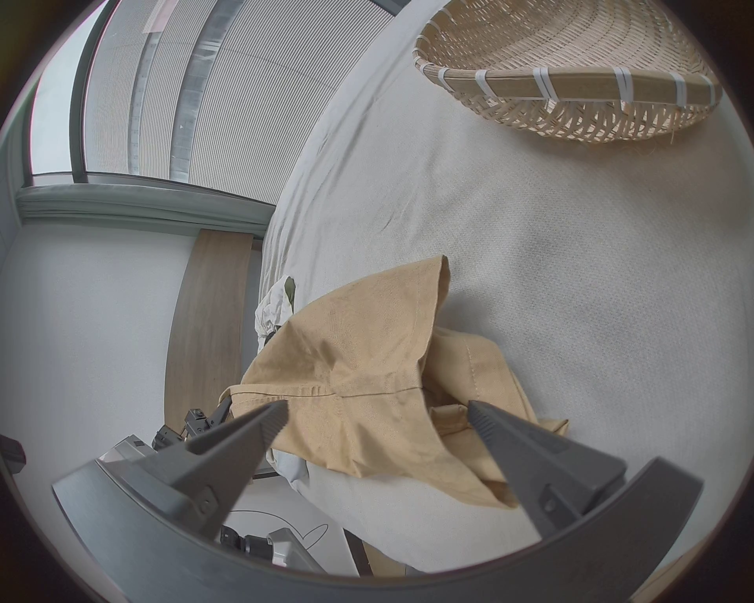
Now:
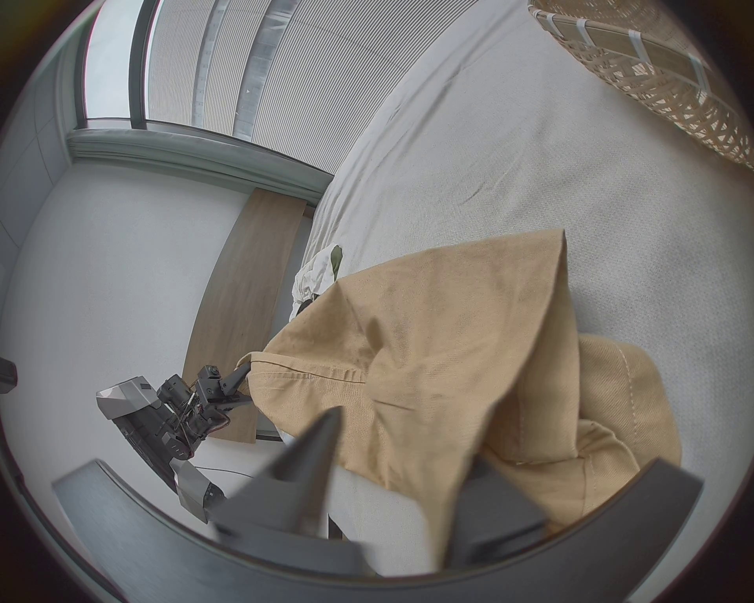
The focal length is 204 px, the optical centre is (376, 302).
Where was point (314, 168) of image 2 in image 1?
[255, 201]
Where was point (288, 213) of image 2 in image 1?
[237, 249]
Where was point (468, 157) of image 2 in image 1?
[381, 190]
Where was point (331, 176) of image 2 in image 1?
[273, 206]
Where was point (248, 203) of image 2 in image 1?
[196, 246]
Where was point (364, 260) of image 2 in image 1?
[314, 287]
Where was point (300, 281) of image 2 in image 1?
[261, 316]
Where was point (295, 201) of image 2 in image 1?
[242, 236]
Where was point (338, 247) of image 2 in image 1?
[290, 279]
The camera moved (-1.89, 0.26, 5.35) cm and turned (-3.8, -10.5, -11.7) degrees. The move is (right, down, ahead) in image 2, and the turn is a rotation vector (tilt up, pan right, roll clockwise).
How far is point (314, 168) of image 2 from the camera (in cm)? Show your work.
Match in image 1: (255, 201)
Lens distortion: too large to triangulate
Depth ~ 112.3 cm
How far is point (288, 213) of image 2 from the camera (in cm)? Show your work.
Match in image 1: (237, 249)
Lens distortion: too large to triangulate
Depth ~ 123.9 cm
